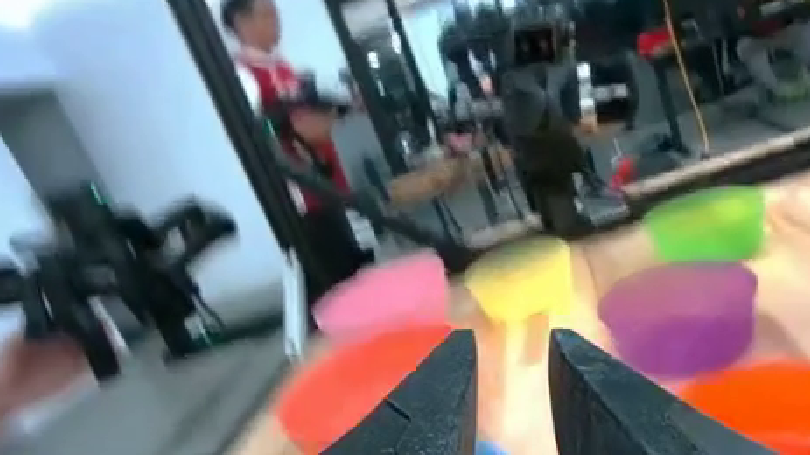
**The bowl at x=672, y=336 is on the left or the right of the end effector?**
right

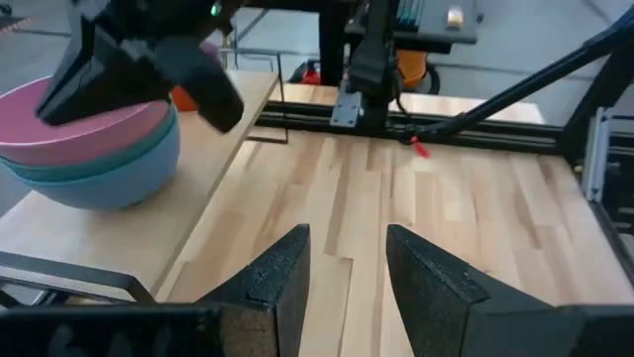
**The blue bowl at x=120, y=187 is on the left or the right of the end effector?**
left

